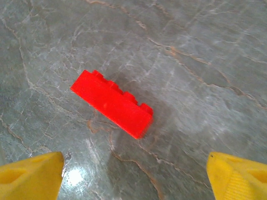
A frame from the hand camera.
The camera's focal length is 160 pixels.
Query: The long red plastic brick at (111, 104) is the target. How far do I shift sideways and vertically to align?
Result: Move 2 centimeters left and 2 centimeters up to align with the long red plastic brick at (111, 104).
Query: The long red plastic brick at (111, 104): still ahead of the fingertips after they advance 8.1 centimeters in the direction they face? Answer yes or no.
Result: no
